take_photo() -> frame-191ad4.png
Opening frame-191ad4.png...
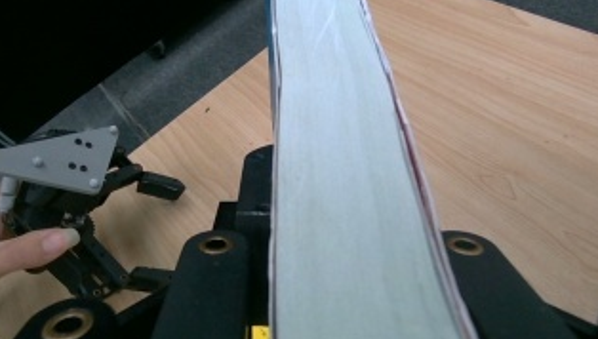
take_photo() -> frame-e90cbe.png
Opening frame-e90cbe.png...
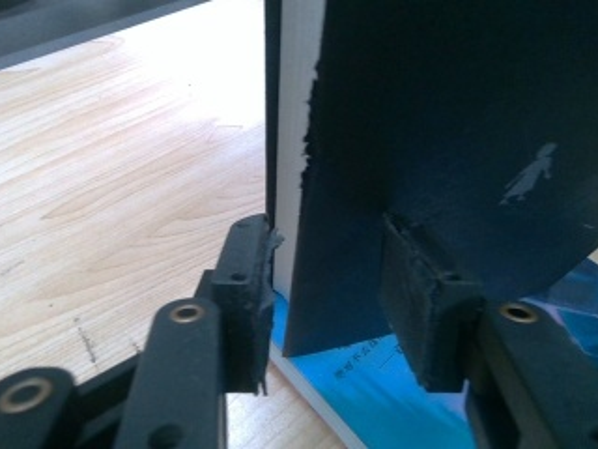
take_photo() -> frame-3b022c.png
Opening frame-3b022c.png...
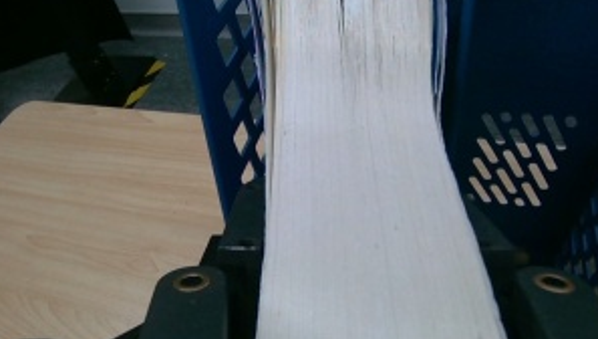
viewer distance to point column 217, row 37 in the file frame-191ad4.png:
5 feet
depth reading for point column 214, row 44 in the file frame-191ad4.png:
5 feet
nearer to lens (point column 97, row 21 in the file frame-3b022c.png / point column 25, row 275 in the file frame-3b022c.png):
point column 25, row 275 in the file frame-3b022c.png
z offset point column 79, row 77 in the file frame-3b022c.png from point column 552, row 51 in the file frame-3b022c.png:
5 feet
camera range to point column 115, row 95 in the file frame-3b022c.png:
5 feet
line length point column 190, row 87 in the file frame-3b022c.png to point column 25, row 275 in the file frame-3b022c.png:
4 feet
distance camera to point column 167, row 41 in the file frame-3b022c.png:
6 feet
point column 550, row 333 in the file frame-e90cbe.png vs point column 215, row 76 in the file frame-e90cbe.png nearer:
point column 550, row 333 in the file frame-e90cbe.png
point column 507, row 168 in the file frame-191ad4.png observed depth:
1 foot
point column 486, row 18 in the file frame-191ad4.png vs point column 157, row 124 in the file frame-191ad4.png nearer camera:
point column 486, row 18 in the file frame-191ad4.png
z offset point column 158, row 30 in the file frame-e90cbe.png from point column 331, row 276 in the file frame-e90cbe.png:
1 foot
